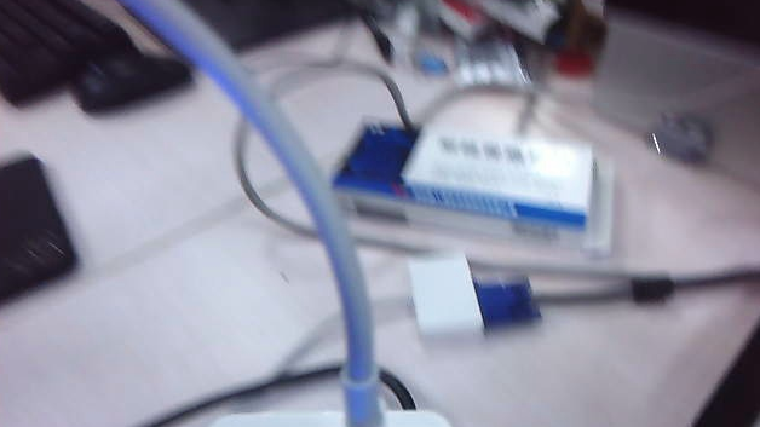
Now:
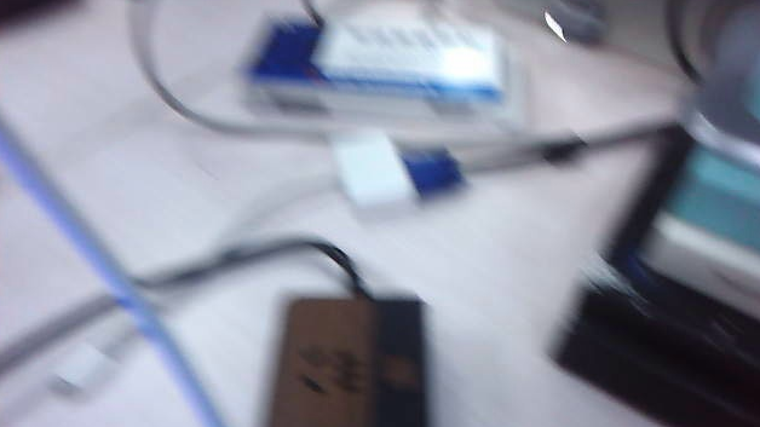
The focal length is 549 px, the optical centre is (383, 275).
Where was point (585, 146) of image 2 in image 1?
[674, 286]
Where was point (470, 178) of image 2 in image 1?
[545, 310]
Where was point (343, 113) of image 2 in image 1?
[423, 224]
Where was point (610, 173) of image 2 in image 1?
[699, 318]
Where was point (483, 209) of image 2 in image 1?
[556, 348]
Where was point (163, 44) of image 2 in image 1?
[263, 135]
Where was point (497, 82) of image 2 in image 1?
[586, 208]
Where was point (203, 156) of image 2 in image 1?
[284, 259]
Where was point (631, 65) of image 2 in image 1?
[735, 190]
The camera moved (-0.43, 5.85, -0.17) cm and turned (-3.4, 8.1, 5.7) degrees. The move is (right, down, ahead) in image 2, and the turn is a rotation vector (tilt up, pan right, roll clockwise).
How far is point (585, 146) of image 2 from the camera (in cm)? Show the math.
In image 1: (674, 286)
Lens distortion: small
Corrected for the turn = (674, 286) rotated by (3.4, -8.1, -5.7) degrees = (580, 230)
Parallax in y = 230 - 146 = 84 px
Pixels from centre = 230 - 275 = -45 px
Depth = (focal length * move down - pixels from centre * move ahead) / parallax = (549 * 5.85 - (-45) * (-0.17)) / 84 = (3211.65 - 7.65) / 84 = 3204 / 84 = 38.1 cm
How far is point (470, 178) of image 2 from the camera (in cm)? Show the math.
In image 1: (545, 310)
Lens distortion: small
Corrected for the turn = (545, 310) rotated by (3.4, -8.1, -5.7) degrees = (464, 265)
Parallax in y = 265 - 178 = 87 px
Pixels from centre = 265 - 275 = -10 px
Depth = (focal length * move down - pixels from centre * move ahead) / parallax = (549 * 5.85 - (-10) * (-0.17)) / 87 = (3211.65 - 1.7) / 87 = 3209.95 / 87 = 36.9 cm
